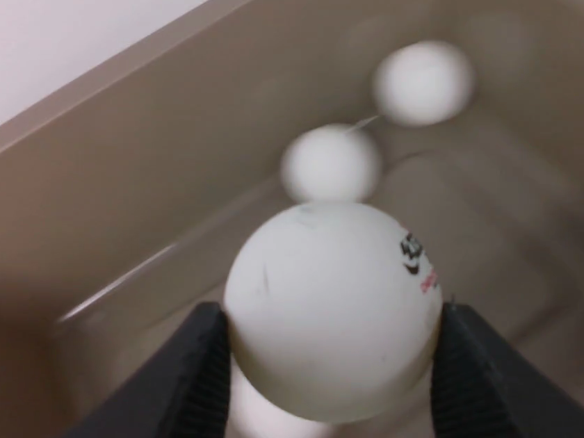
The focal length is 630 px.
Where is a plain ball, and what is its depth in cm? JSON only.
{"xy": [334, 290], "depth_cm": 10.4}
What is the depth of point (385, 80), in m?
0.317
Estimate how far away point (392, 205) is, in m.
0.306
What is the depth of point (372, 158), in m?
0.308
